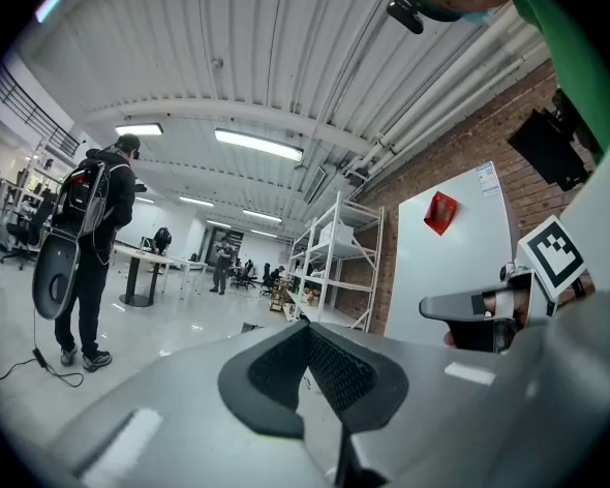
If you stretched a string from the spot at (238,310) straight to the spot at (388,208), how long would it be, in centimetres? 332.9 centimetres.
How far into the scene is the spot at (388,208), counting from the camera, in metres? 1.793 metres.
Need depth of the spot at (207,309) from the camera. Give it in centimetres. 249.6 centimetres.
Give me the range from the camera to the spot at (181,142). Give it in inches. 87.7 inches.
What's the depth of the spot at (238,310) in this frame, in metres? 3.018 metres.
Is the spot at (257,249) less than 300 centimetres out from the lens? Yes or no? No.
